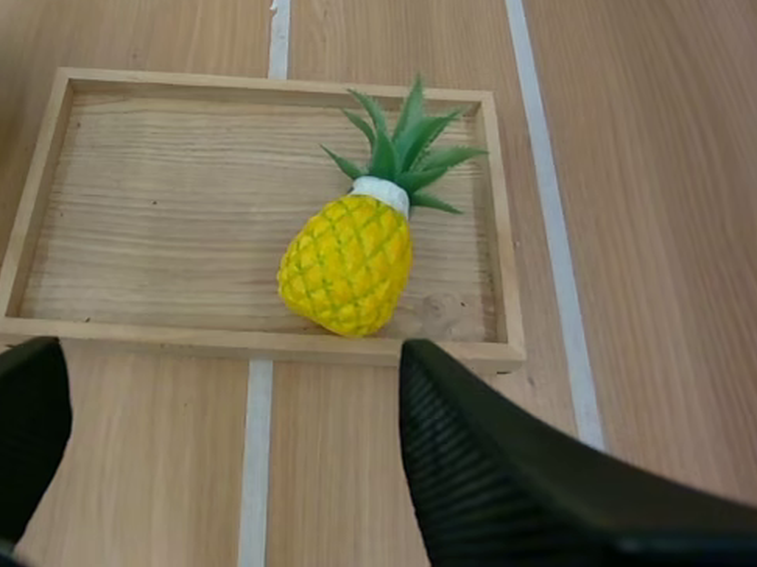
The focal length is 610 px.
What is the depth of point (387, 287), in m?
0.270
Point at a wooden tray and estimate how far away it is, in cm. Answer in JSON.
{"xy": [170, 187], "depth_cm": 34.5}
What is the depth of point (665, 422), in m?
0.304
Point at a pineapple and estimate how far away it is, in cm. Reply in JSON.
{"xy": [348, 264], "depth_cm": 26.8}
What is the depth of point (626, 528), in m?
0.054
